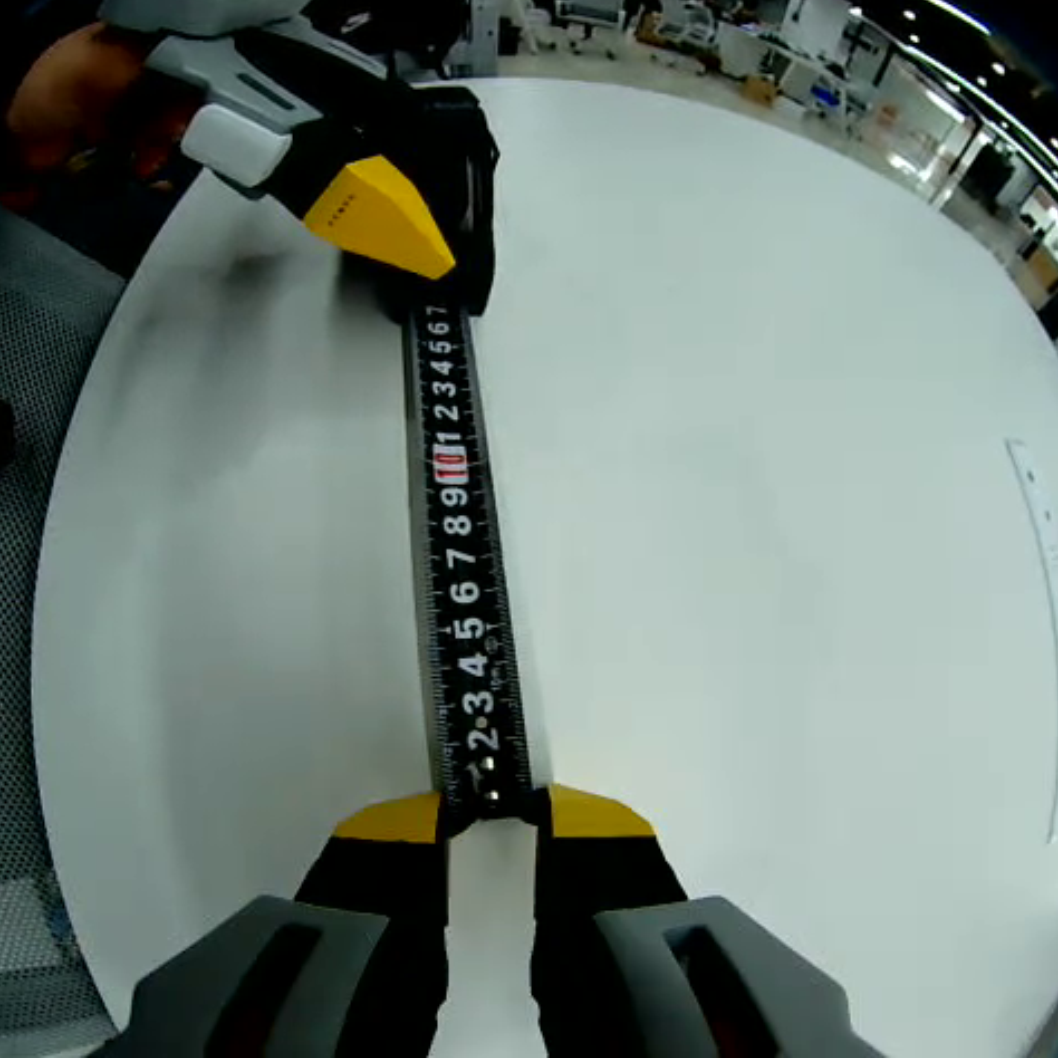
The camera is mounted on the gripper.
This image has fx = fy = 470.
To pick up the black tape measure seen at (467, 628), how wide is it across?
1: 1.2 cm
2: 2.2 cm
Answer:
2
